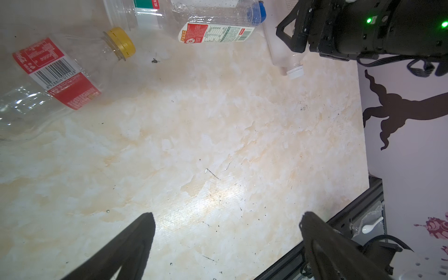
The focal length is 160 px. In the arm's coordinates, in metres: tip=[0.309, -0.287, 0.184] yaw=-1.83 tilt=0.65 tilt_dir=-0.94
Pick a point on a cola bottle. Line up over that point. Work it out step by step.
Cola bottle: pixel (48, 80)
Where the gripper would land: (178, 169)
Offset right in the picture ≈ -0.125 m
Offset up in the picture ≈ 0.097 m
Picture right, in the arm's axes = (cos(yaw), sin(yaw)) = (cos(-1.83), sin(-1.83)) = (-0.256, -0.967)
Picture up, in the arm's axes = (-sin(yaw), cos(yaw)) = (0.967, -0.256)
Move = offset right × picture right + offset up × picture up = -0.125 × (-0.256, -0.967) + 0.097 × (0.967, -0.256) = (0.126, 0.096) m
Goal = tip + move = (0.309, -0.287) + (0.126, 0.096) = (0.435, -0.191) m
Length of the move = √(0.126² + 0.096²) = 0.158 m
Lined up before the move (within 0.02 m)? 0.158 ≥ 0.02, so no
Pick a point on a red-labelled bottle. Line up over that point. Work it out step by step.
Red-labelled bottle: pixel (216, 31)
Where the gripper would land: (178, 169)
Offset right in the picture ≈ 0.045 m
Offset up in the picture ≈ 0.195 m
Picture right, in the arm's axes = (cos(yaw), sin(yaw)) = (cos(-1.83), sin(-1.83)) = (-0.256, -0.967)
Picture up, in the arm's axes = (-sin(yaw), cos(yaw)) = (0.967, -0.256)
Move = offset right × picture right + offset up × picture up = 0.045 × (-0.256, -0.967) + 0.195 × (0.967, -0.256) = (0.177, -0.093) m
Goal = tip + move = (0.309, -0.287) + (0.177, -0.093) = (0.486, -0.380) m
Length of the move = √(0.177² + (-0.093)²) = 0.200 m
Lined up before the move (within 0.02 m)? 0.200 ≥ 0.02, so no
